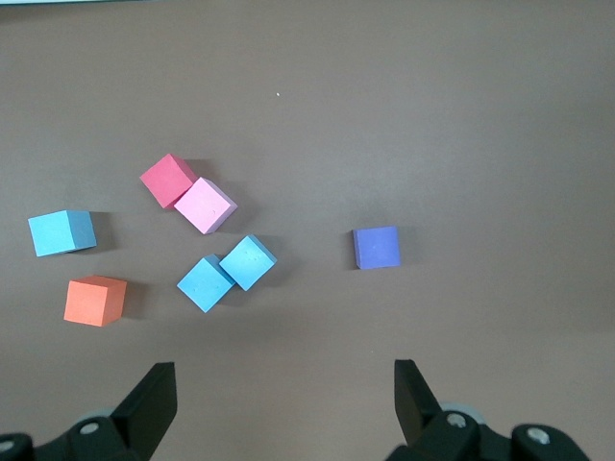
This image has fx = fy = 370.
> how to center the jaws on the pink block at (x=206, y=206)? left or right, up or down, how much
140 mm left, 53 mm up
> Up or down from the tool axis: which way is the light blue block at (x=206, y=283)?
down
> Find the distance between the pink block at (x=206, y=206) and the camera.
554 mm
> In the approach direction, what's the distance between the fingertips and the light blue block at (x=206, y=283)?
391 mm
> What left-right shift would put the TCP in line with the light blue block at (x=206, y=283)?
141 mm left
